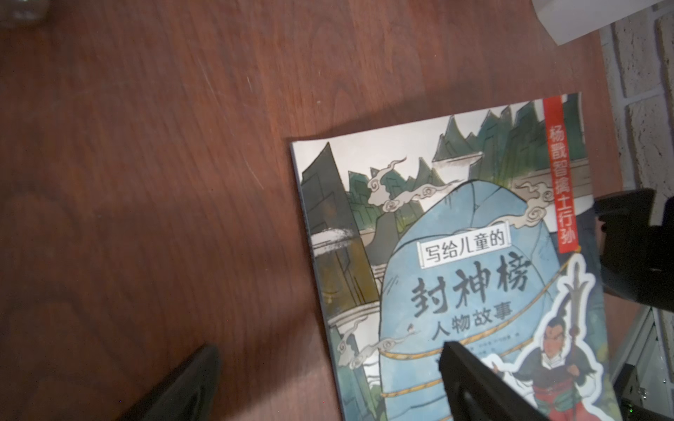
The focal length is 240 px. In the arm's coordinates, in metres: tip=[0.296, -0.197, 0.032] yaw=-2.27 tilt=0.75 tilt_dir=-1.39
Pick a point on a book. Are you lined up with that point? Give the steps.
Book: at (448, 206)
Going straight down, the gripper lands at: (305, 323)
Error right in the picture ≈ 0.083 m
Error up in the picture ≈ 0.058 m
Picture right, in the arm's axes = (cos(yaw), sin(yaw)) = (cos(-2.27), sin(-2.27)) = (-0.644, -0.765)
Picture up, in the arm's axes = (-sin(yaw), cos(yaw)) = (0.765, -0.644)
Move = error right × picture right + error up × picture up = 0.083 × (-0.644, -0.765) + 0.058 × (0.765, -0.644) = (-0.009, -0.101) m
New position = tip + move = (0.296, -0.197) + (-0.009, -0.101) = (0.287, -0.298) m
Length of the move = √((-0.009)² + (-0.101)²) = 0.101 m
Lined up (within 0.02 m)? 0.101 ≥ 0.02, so no
